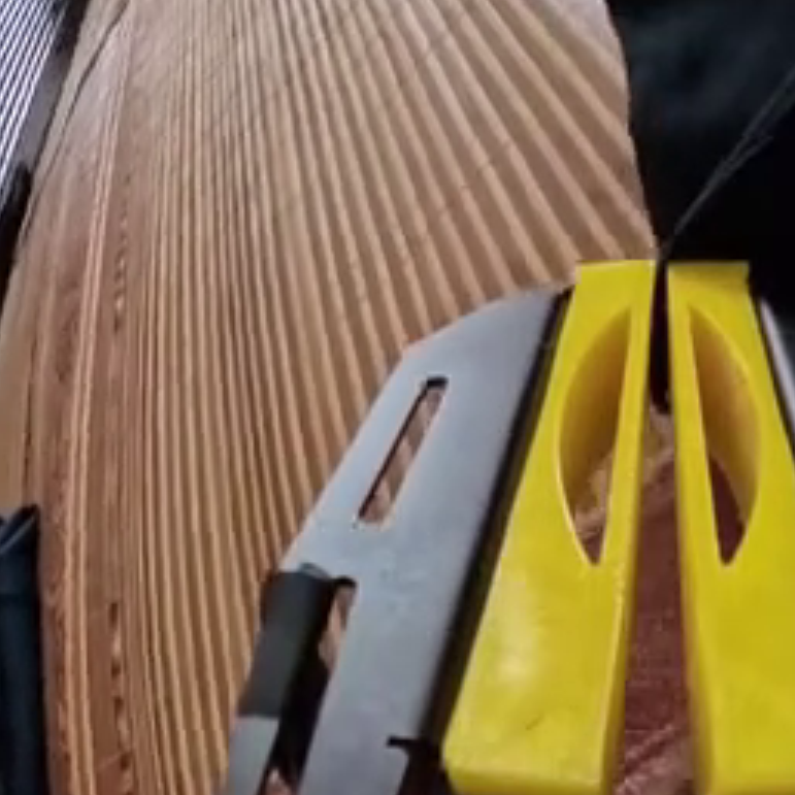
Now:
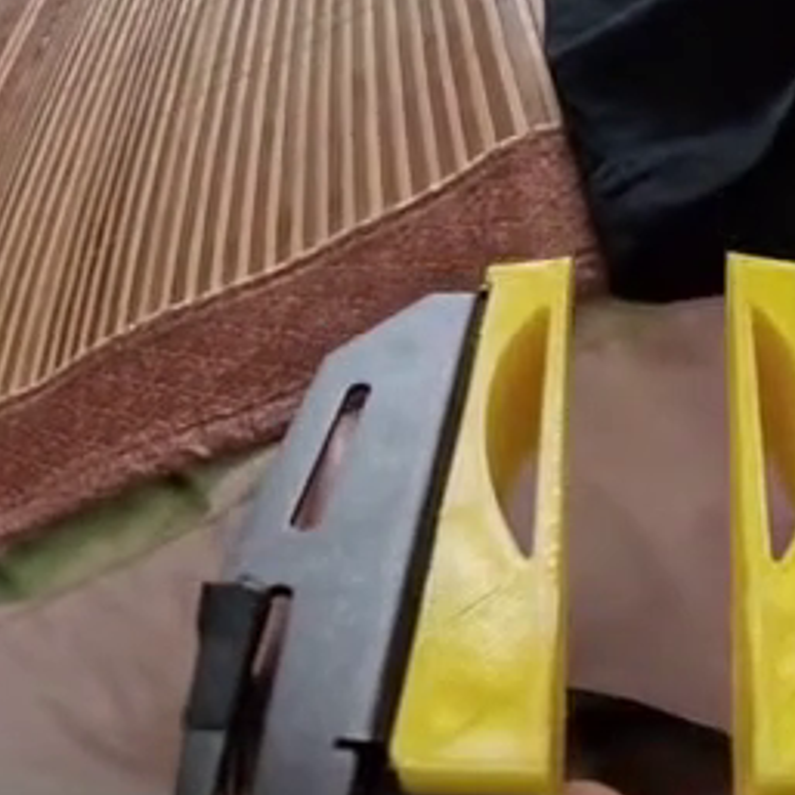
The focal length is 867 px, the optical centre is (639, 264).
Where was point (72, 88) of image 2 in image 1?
[168, 359]
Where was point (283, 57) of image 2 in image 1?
[403, 264]
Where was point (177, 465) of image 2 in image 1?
out of view
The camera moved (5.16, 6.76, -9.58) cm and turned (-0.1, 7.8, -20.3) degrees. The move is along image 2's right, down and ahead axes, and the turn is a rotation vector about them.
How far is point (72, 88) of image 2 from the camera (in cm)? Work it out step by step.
Same point in image 1: (168, 359)
Lens distortion: too large to triangulate
Estimated depth ~ 53.4 cm
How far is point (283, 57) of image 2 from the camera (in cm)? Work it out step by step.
Same point in image 1: (403, 264)
Lens distortion: too large to triangulate
Estimated depth ~ 43.9 cm
